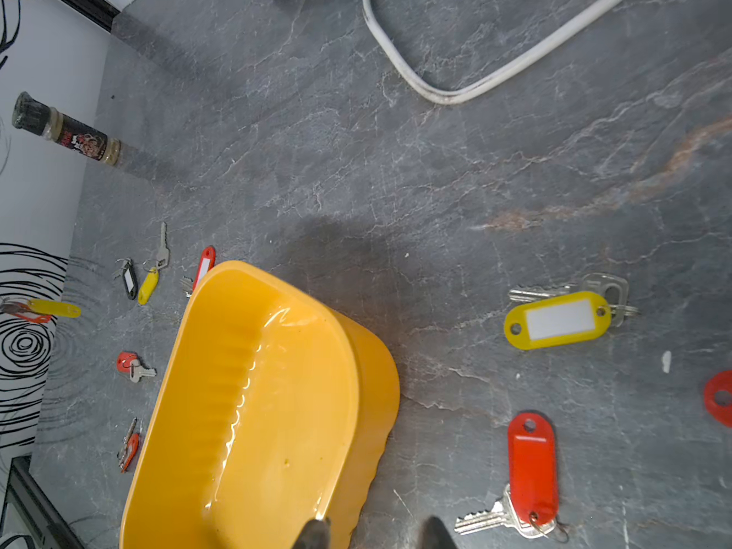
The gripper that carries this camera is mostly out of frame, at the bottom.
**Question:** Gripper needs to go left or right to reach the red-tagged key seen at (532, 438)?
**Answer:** Right

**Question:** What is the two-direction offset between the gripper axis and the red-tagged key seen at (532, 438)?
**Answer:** Right by 7.9 centimeters, then down by 4.7 centimeters

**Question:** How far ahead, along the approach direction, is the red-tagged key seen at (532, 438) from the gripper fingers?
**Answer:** Approx. 7.9 centimeters

